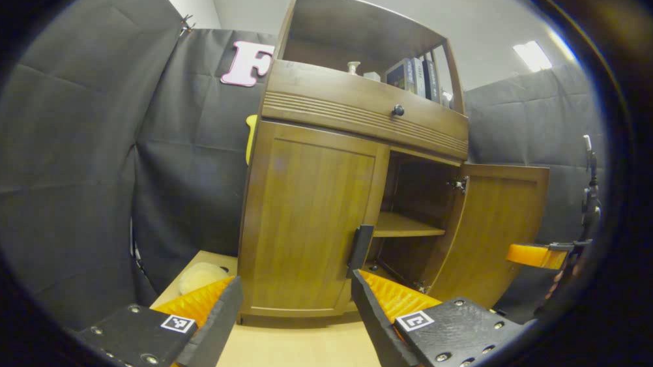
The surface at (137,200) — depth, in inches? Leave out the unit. 28.2
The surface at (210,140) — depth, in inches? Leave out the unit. 32.8
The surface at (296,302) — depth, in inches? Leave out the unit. 18.1
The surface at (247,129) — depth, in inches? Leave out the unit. 35.1
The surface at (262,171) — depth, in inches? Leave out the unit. 15.6
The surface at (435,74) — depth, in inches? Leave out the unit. 24.7
